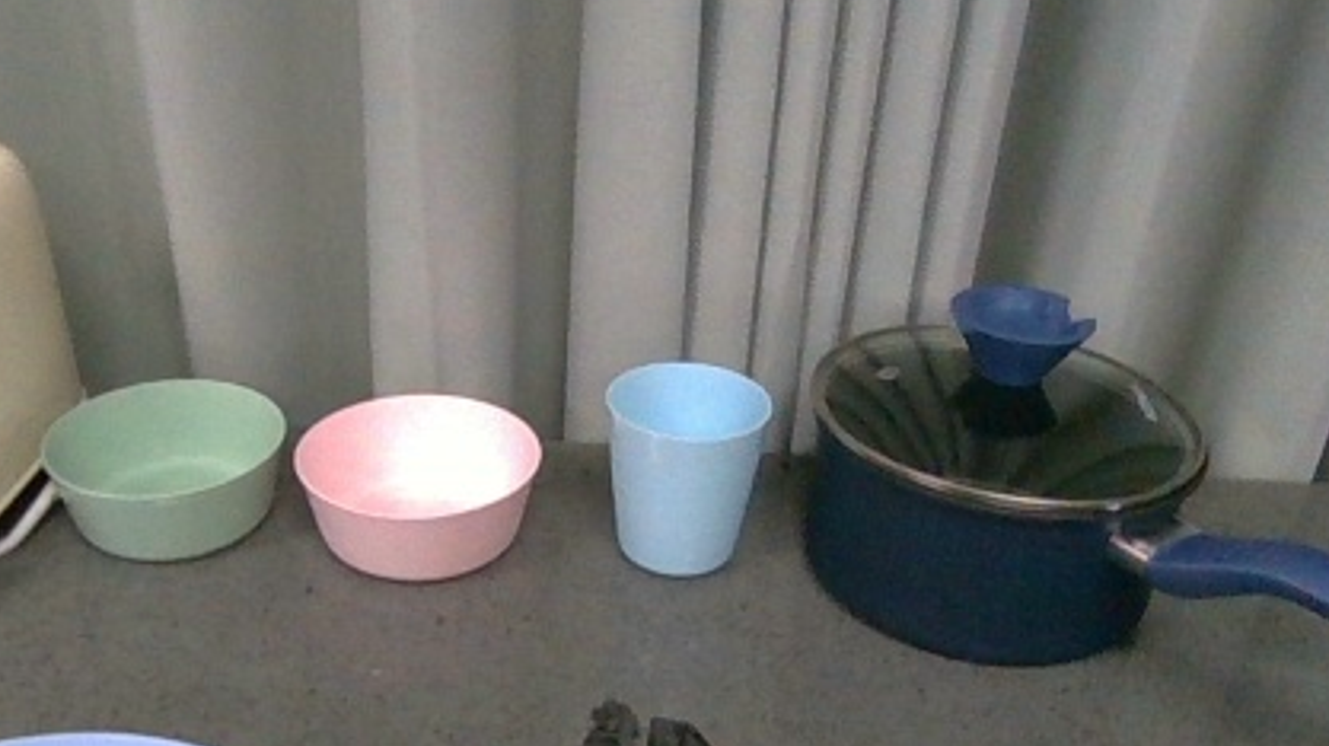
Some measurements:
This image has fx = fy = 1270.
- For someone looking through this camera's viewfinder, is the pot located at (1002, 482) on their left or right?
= right
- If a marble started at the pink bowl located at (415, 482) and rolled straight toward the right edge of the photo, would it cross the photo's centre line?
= yes
